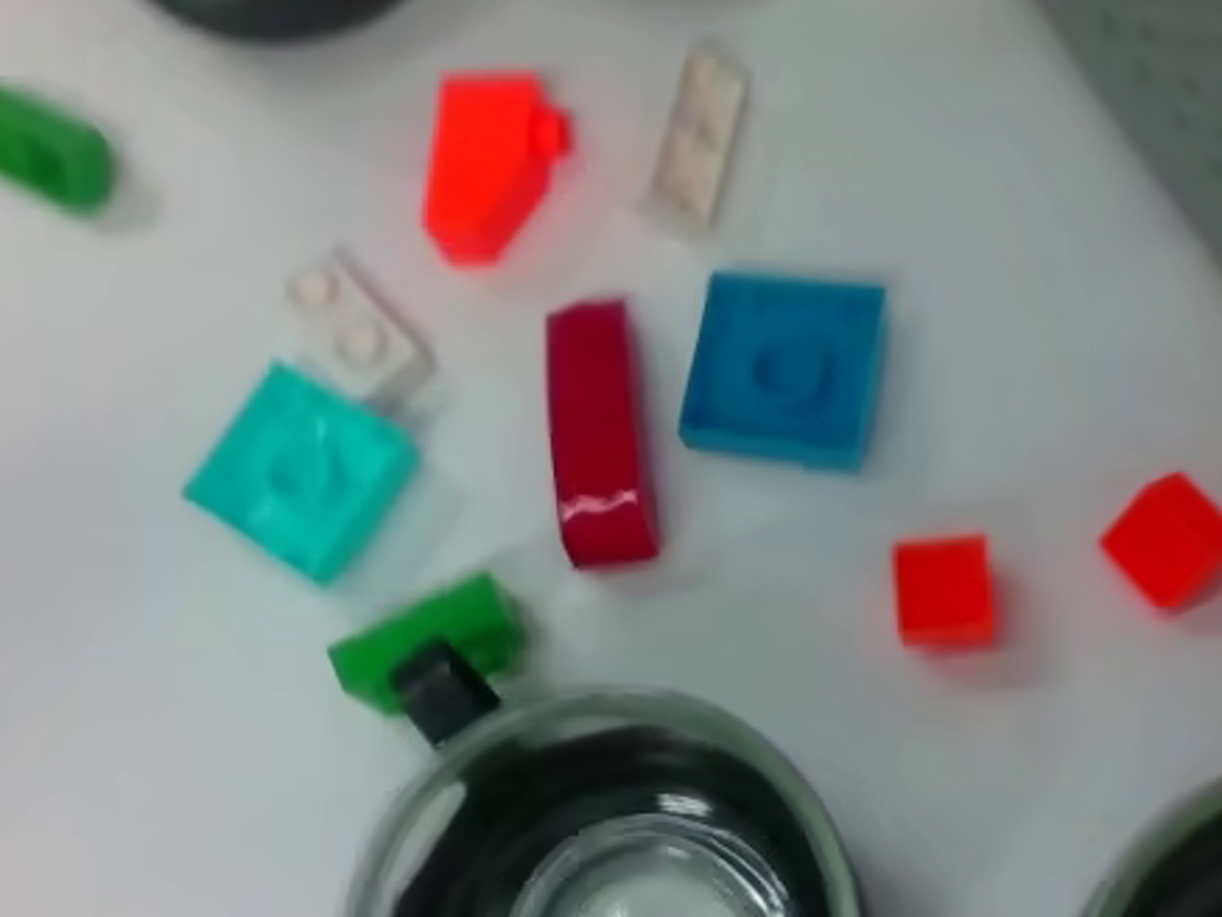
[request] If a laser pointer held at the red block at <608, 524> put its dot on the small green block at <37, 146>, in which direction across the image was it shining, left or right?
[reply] Left.
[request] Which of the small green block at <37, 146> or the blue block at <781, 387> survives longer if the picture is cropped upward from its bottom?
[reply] The small green block.
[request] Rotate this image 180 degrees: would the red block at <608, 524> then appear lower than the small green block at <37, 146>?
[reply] No.
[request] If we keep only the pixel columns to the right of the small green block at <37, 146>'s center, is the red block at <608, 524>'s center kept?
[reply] Yes.
